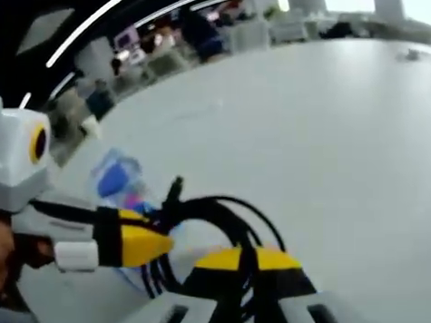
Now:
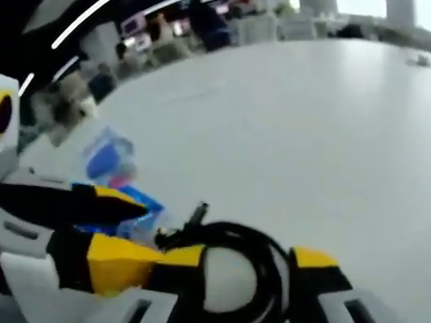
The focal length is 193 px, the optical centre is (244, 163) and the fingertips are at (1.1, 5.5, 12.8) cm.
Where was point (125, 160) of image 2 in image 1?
[133, 178]
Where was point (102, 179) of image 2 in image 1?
[116, 199]
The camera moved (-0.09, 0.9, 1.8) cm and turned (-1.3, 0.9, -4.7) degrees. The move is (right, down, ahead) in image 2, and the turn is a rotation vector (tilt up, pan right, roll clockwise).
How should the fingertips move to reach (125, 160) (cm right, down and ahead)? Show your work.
Same point in image 1: (133, 178)
Lens distortion: too large to triangulate
Estimated depth ≈ 27.2 cm
Right of the camera ≈ -19.4 cm
Down from the camera ≈ -0.6 cm
Offset = (right, down, depth) − fingertips = (-19.4, -0.6, 27.2) − (1.1, 5.5, 12.8) = (-20.5, -6.1, 14.4) cm
Between the fingers? no
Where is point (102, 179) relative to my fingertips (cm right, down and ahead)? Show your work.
Same point in image 1: (116, 199)
Lens distortion: too large to triangulate
Estimated depth ≈ 24.7 cm
Right of the camera ≈ -22.9 cm
Down from the camera ≈ 2.5 cm
Offset = (right, down, depth) − fingertips = (-22.9, 2.5, 24.7) − (1.1, 5.5, 12.8) = (-24.0, -3.0, 11.9) cm
Between the fingers? no
